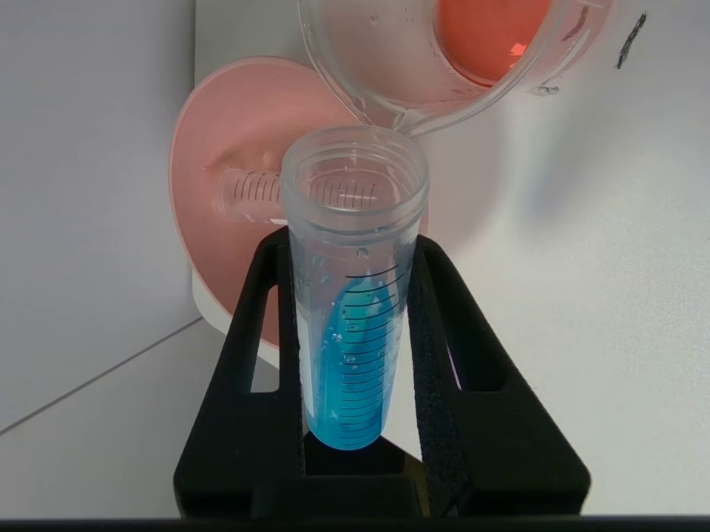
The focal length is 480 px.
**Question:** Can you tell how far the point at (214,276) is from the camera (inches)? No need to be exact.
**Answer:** Around 11 in.

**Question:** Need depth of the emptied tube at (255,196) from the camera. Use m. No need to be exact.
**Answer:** That's 0.26 m.

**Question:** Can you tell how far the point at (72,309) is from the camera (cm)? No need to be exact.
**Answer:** About 31 cm from the camera.

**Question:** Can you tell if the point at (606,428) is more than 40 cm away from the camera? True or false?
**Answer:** False.

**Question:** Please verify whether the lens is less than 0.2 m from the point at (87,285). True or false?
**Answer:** False.

